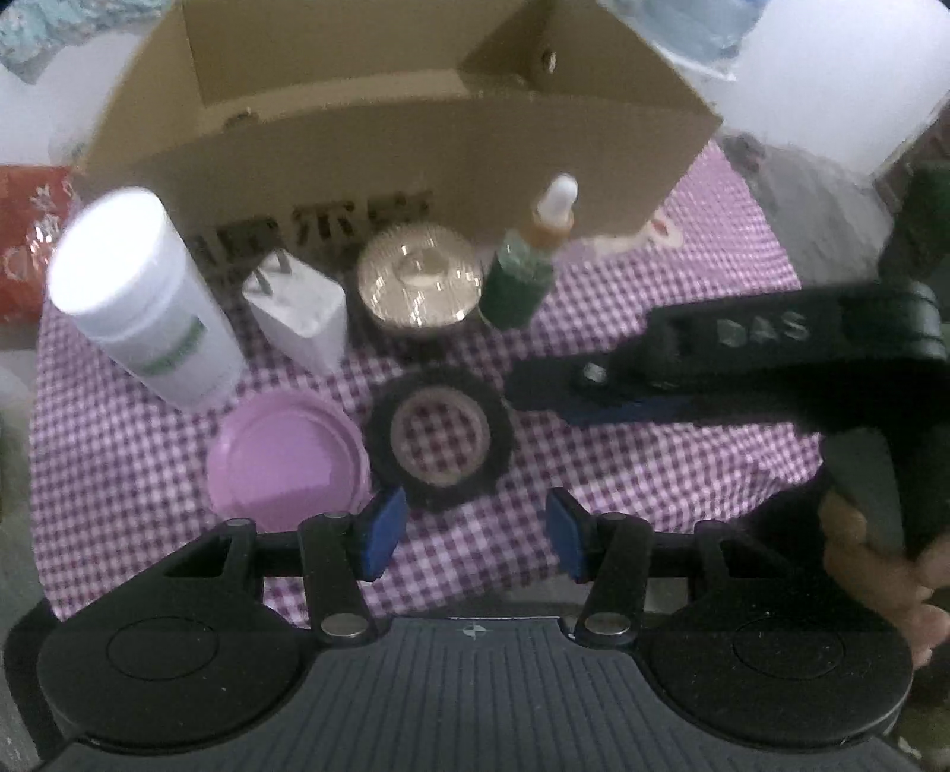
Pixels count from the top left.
Asked to hand over the right-hand one of the two as seen in the picture, which would you give, the white bottle at 123,274 or the pink lid at 288,456? Format: JSON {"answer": "the pink lid"}
A robot reported the pink lid at 288,456 as the less distant object compared with the white bottle at 123,274. Was that report accurate? Format: JSON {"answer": "no"}
After rotating the image a quarter turn to the right, would the black tape roll at 423,494 sit above or below the white bottle at 123,274? Format: JSON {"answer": "below"}
If the pink lid at 288,456 were pushed directly toward the centre of the photo, which way would it move in the image, right or left? Format: JSON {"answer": "right"}
Would it be wrong to say the part of the purple checked cloth at 117,462 is in the left half of the picture? Format: JSON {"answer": "no"}
